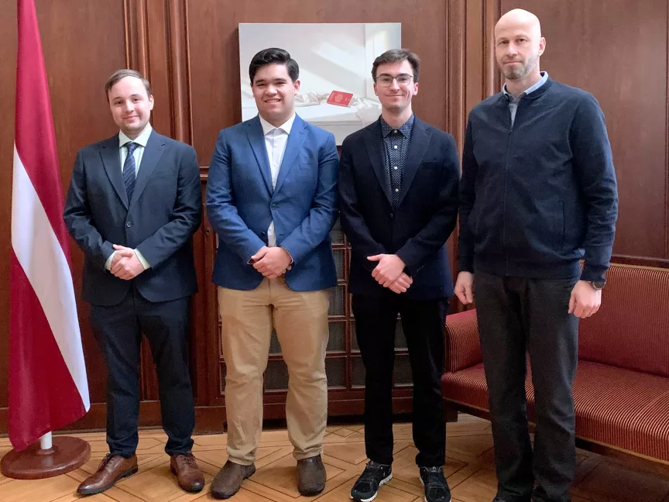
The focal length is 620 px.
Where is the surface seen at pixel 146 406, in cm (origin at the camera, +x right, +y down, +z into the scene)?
(-89, 74, 300)

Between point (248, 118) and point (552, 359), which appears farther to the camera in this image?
point (248, 118)

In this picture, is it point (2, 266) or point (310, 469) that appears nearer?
point (310, 469)

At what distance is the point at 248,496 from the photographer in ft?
7.53

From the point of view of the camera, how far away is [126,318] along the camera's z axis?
7.70 ft

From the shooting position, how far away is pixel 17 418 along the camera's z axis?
8.35ft

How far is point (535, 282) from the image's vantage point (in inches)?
74.5

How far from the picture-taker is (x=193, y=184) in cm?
239

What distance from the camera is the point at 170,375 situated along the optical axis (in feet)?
7.87

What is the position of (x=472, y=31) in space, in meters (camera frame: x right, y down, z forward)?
(0.65, -1.03, 2.92)

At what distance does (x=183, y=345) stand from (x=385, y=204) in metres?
0.95

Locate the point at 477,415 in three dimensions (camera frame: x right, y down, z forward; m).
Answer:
(0.56, 0.64, 2.43)

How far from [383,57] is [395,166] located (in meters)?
0.36

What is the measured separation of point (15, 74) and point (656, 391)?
116 inches

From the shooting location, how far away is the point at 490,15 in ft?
9.56

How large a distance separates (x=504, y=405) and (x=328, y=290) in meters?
0.75

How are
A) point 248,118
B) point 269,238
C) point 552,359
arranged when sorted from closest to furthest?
point 552,359 → point 269,238 → point 248,118

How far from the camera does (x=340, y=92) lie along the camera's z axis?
9.43ft

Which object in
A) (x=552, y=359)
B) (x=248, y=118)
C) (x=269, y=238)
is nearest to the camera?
(x=552, y=359)

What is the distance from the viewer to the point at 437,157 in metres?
2.15

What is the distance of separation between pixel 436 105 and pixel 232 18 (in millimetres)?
1018

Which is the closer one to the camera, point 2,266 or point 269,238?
point 269,238

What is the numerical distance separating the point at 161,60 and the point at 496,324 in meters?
1.89
